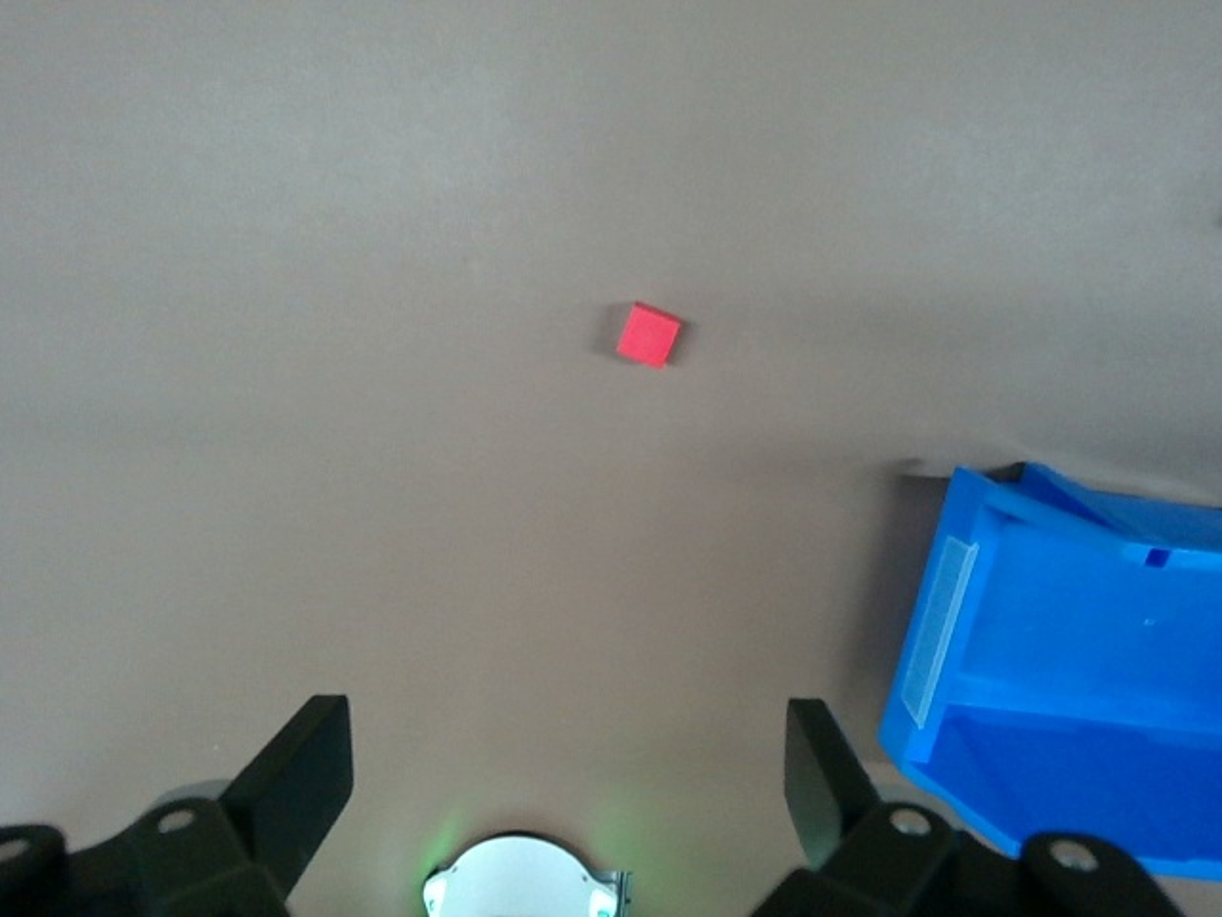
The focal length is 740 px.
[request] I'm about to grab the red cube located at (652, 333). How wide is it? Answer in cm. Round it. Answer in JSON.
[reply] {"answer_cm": 3}
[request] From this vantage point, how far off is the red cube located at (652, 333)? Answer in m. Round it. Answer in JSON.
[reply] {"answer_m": 0.52}
